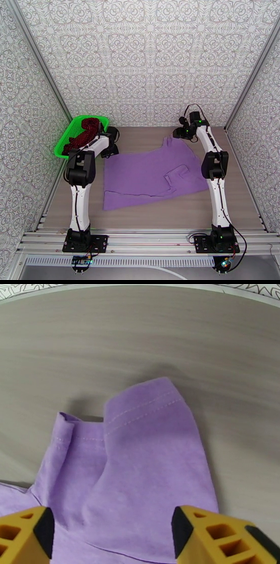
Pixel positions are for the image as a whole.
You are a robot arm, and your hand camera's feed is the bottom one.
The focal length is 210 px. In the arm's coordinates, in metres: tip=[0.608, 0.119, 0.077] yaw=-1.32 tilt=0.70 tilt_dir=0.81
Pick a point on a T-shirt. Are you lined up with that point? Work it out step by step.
T-shirt: at (143, 469)
Where the gripper would land if lowered straight down: (151, 490)
Error right in the picture ≈ -0.005 m
Error up in the picture ≈ 0.016 m
Picture right, in the arm's axes = (cos(yaw), sin(yaw)) = (cos(-1.32), sin(-1.32)) = (0.248, -0.969)
Picture up, in the arm's axes = (-sin(yaw), cos(yaw)) = (0.969, 0.248)
Move = error right × picture right + error up × picture up = -0.005 × (0.248, -0.969) + 0.016 × (0.969, 0.248) = (0.014, 0.009) m
New position = tip + move = (0.608, 0.119) + (0.014, 0.009) = (0.622, 0.128) m
Length of the move = √(0.014² + 0.009²) = 0.017 m
Lined up (within 0.02 m)? 0.017 < 0.02, so yes
